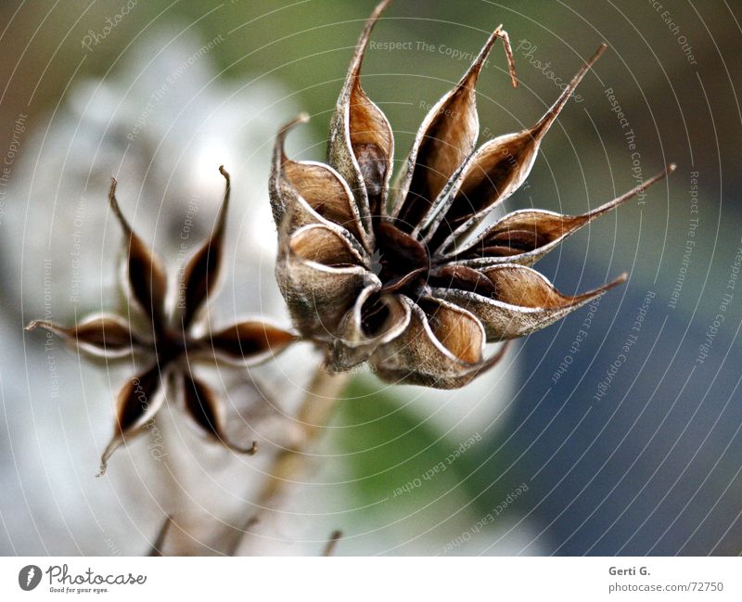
The dried seed pod at (172, 337) less wide than 4.7 cm? yes
distance from camera to the brown papery pod at (534, 232)? Report lengths in centimetres. about 8.2 cm
Range to the plant stem at (297, 451)? Report lengths in centimetres. about 9.5 cm
Next, the distance between the brown papery pod at (534, 232) and the dried seed pod at (172, 337). Report lengths in centimetres. about 3.1 cm
